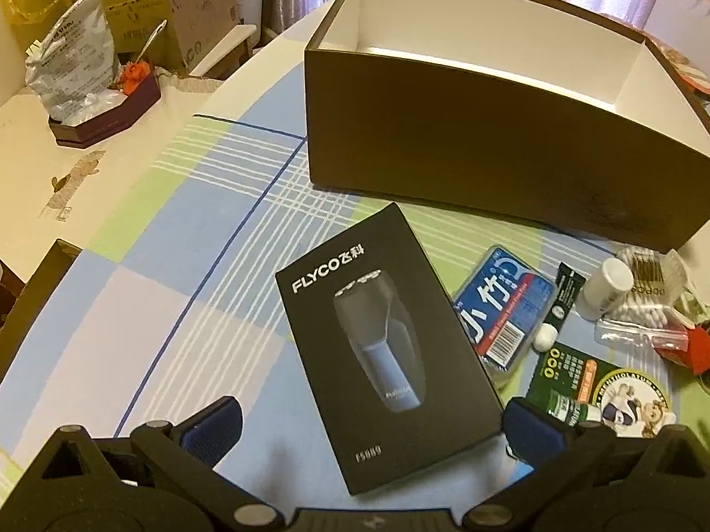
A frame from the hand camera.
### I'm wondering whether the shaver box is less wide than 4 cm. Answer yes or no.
No.

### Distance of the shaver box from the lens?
17.2 cm.

